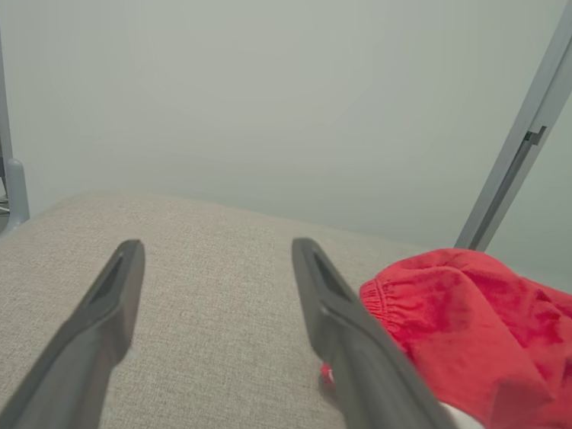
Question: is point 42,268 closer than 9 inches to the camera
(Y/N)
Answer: N

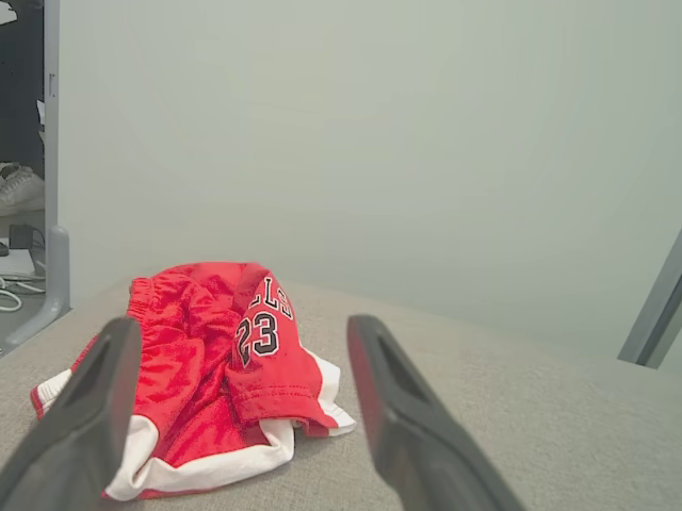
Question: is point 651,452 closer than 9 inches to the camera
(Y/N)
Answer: N

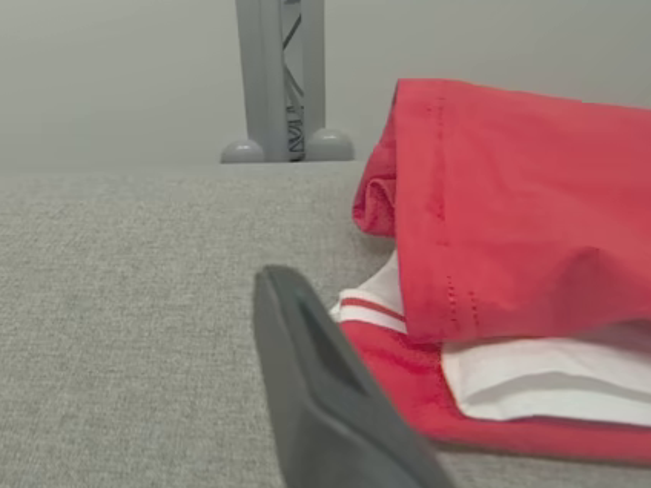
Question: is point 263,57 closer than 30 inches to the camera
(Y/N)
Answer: Y

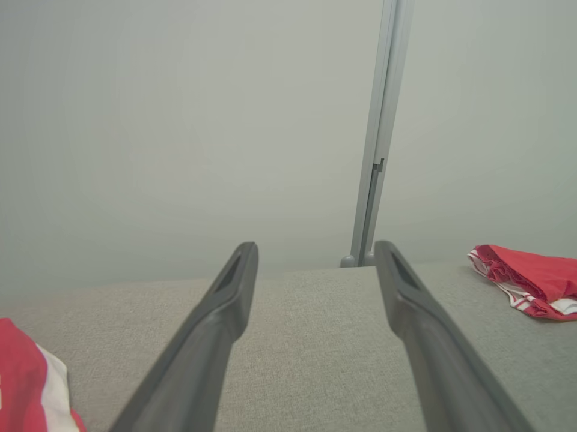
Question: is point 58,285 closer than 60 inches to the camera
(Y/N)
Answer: Y

